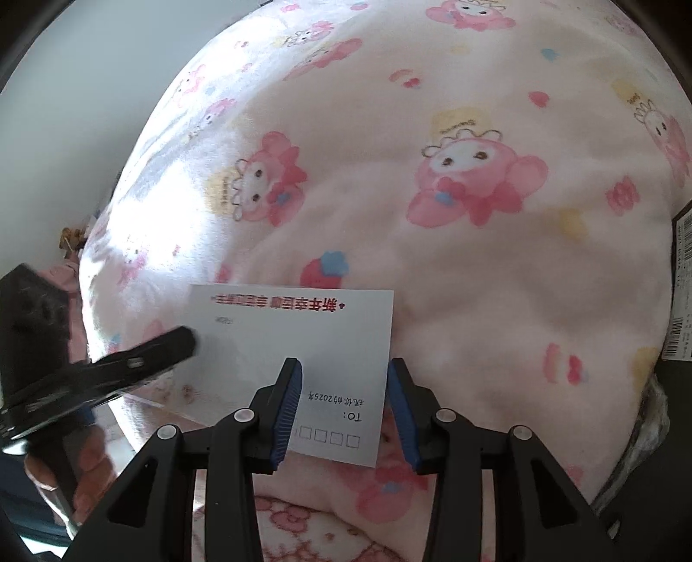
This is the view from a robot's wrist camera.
the point at (236, 507) depth estimate	39 mm.
nearer to lens (the point at (399, 369) / the point at (237, 273))	The point at (399, 369).
distance from camera to the point at (291, 197)	179 mm.
the point at (355, 459) to the point at (237, 273) dist	151 mm.
the point at (355, 459) distance from viewpoint	118 mm.
the point at (139, 350) range from camera	98 mm.
camera depth of the point at (308, 109)	183 mm.
